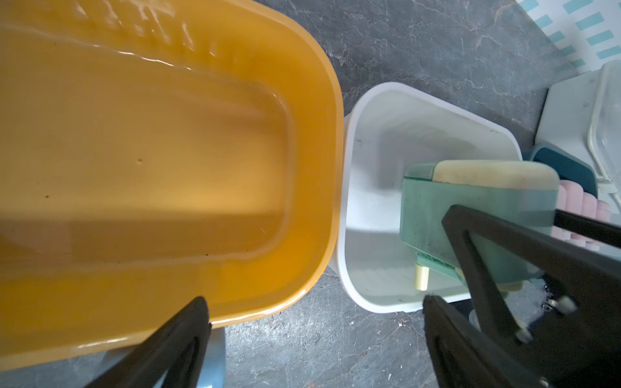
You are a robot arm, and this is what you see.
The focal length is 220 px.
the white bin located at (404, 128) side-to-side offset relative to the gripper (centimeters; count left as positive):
-9.8
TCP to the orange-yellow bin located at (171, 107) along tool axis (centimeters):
9.9
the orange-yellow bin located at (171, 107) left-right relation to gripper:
left
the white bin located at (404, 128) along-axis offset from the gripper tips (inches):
6.8
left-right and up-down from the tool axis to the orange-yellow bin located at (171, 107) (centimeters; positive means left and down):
[10.1, -6.7]
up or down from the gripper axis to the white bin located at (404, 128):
up
